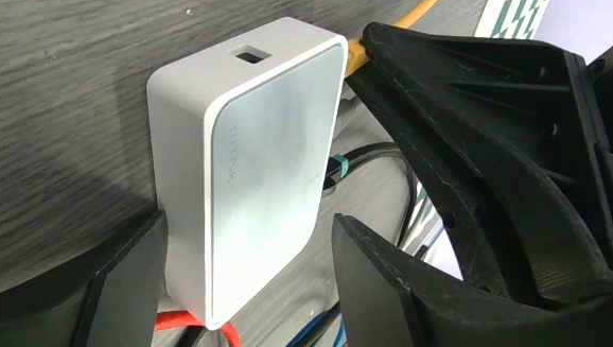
how far away is point column 418, row 61 from the camera in this shot
Measure in centimeters.
The scene depth at point column 418, row 61 is 19 cm.
how far away is point column 289, row 30 from the camera in this shot
Measure in centimeters.
The scene depth at point column 289, row 30 is 14 cm.
how far away is point column 267, row 191 from the camera in this shot
Measure in centimeters.
The scene depth at point column 267, row 191 is 15 cm.
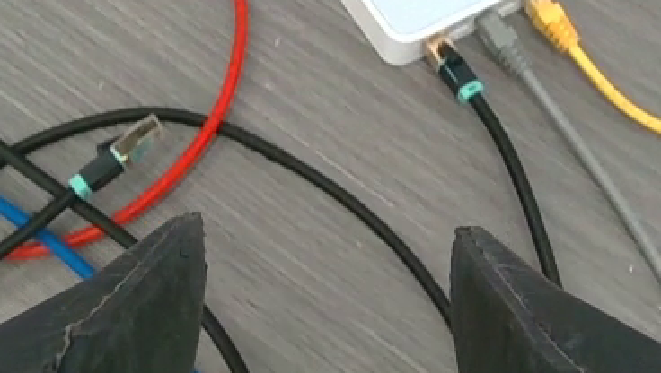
how far away is point column 88, row 169 from the camera in this shot
Measure in centimeters.
The scene depth at point column 88, row 169 is 31 cm.
how far away is point column 248, row 167 from the camera in this shot
Measure in centimeters.
The scene depth at point column 248, row 167 is 35 cm.
how far away is point column 369, row 228 from the camera in this shot
Measure in centimeters.
The scene depth at point column 369, row 228 is 34 cm.
